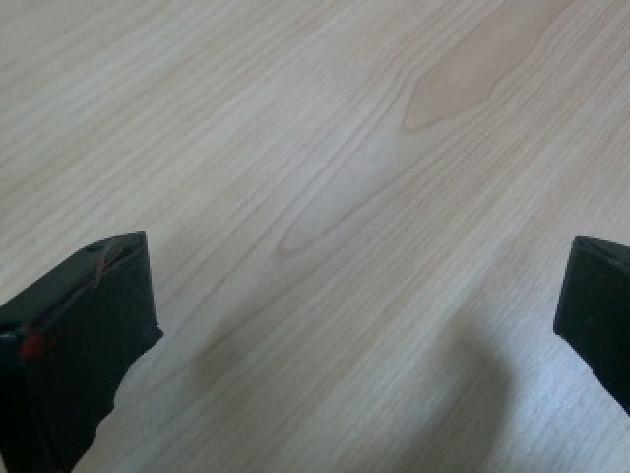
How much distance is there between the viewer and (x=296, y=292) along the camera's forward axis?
116 mm

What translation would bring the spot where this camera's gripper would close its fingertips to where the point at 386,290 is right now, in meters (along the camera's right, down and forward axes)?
(0.009, 0.008, 0.004)

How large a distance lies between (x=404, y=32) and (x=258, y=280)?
0.361ft

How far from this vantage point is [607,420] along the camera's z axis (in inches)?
3.99

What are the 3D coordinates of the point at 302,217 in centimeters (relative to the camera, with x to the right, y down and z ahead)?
(-0.4, -0.6, 12.6)

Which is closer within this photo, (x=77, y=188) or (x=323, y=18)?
(x=77, y=188)

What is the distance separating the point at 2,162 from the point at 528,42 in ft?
0.615

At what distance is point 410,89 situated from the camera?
0.148 metres

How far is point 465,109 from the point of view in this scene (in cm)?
14.4

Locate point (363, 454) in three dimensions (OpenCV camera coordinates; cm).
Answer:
(1.1, 5.1, 9.9)

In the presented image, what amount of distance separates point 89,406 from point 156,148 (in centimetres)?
9.0

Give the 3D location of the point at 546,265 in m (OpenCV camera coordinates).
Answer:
(0.065, 0.008, 0.119)

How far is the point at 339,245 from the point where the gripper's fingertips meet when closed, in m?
0.011

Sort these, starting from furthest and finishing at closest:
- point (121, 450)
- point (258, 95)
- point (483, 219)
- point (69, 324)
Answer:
point (258, 95), point (483, 219), point (121, 450), point (69, 324)

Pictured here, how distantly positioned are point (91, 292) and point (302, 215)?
0.222 ft

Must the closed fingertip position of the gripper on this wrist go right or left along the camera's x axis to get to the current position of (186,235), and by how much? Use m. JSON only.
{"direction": "left", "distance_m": 0.048}

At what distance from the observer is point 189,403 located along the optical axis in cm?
10.4

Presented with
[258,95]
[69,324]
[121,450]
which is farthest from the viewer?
[258,95]

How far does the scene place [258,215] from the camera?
0.415 feet

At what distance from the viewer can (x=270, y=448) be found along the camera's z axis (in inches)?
3.92

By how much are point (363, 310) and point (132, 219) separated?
0.238ft

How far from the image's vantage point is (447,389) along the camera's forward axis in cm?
10.5

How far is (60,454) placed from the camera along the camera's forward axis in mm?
61

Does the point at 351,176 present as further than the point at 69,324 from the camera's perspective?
Yes

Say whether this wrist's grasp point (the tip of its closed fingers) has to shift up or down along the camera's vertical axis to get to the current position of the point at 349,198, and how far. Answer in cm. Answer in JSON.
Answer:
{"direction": "up", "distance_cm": 1.8}

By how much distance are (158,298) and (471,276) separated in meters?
0.086

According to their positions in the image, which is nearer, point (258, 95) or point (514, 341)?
point (514, 341)
